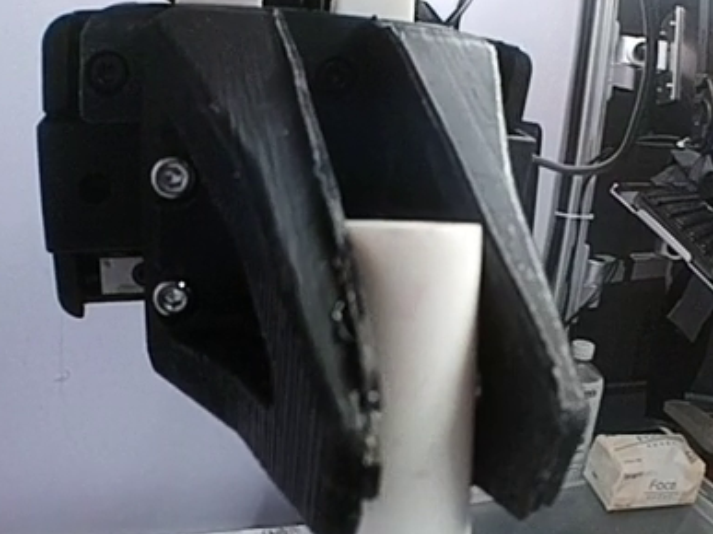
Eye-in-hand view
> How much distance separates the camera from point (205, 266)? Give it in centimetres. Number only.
10.3
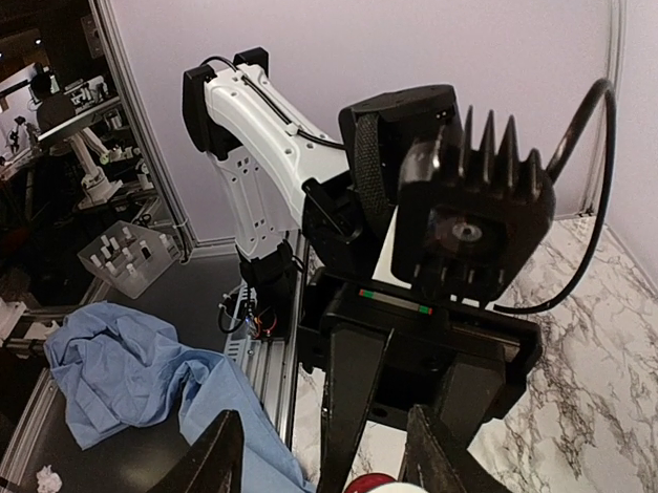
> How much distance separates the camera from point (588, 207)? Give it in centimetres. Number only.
77.5
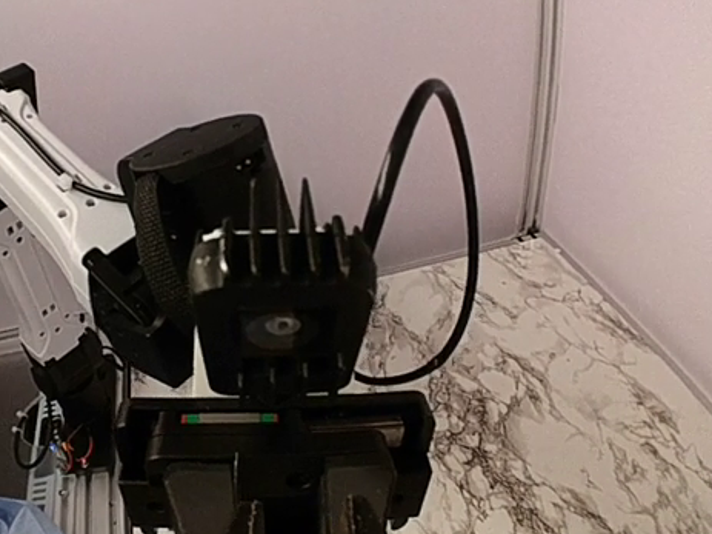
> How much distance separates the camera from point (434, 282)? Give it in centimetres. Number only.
82.1
